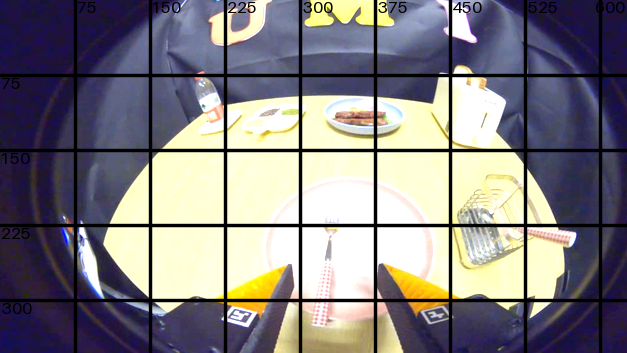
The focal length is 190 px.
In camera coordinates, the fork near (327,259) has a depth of 194mm.
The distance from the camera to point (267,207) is 279mm.
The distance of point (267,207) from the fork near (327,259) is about 132mm.
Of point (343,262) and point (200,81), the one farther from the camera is point (200,81).
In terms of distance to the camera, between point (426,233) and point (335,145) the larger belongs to point (335,145).
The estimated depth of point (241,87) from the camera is 723mm.
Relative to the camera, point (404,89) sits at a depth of 625mm.
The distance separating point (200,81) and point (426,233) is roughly 644mm.
